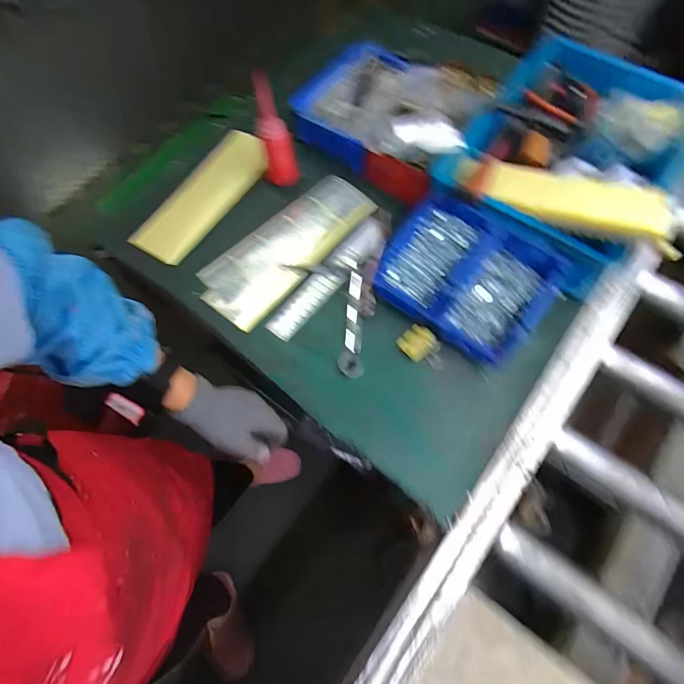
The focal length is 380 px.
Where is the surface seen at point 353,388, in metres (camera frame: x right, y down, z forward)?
(0.015, 0.060, 0.494)

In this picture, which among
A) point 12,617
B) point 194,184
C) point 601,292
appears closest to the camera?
point 12,617

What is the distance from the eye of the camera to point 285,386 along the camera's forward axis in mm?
499

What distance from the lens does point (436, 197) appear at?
522mm

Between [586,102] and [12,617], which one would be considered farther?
[586,102]

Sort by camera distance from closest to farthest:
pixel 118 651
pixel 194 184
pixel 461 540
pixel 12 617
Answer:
1. pixel 12 617
2. pixel 118 651
3. pixel 461 540
4. pixel 194 184

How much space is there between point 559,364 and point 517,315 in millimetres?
95

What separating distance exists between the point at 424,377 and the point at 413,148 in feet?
1.10

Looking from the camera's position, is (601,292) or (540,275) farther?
(601,292)

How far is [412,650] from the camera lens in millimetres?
414

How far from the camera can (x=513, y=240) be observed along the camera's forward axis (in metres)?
0.51

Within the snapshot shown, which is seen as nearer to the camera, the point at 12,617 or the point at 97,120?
the point at 12,617

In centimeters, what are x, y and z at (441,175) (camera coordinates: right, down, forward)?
(15.4, -25.9, 59.4)

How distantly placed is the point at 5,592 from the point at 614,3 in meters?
1.19

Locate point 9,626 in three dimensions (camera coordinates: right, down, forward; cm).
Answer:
(-15.4, 13.1, 17.6)

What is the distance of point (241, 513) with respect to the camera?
3.748ft

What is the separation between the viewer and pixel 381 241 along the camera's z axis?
1.895 ft

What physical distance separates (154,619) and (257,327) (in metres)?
0.35

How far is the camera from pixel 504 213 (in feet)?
1.66

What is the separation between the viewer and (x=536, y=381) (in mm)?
515

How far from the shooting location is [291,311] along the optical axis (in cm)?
55.1

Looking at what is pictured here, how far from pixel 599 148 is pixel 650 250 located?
6.45 inches

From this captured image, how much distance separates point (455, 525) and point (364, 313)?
29.0cm
